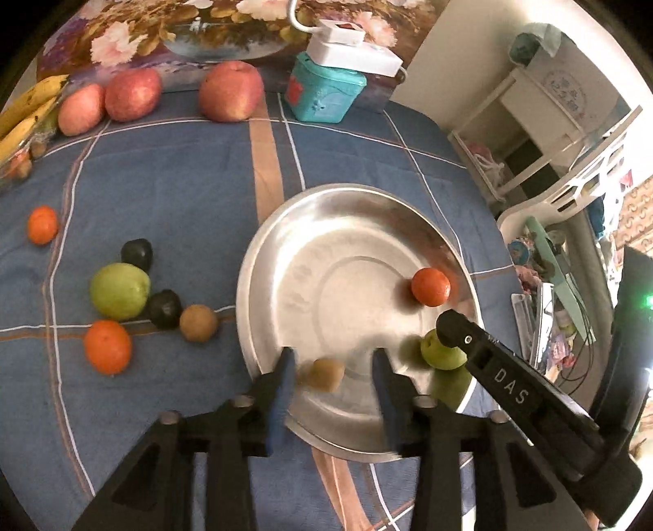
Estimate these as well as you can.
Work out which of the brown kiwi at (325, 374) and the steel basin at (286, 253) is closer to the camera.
the brown kiwi

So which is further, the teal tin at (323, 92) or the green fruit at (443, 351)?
the teal tin

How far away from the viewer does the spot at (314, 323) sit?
roughly 0.196 m

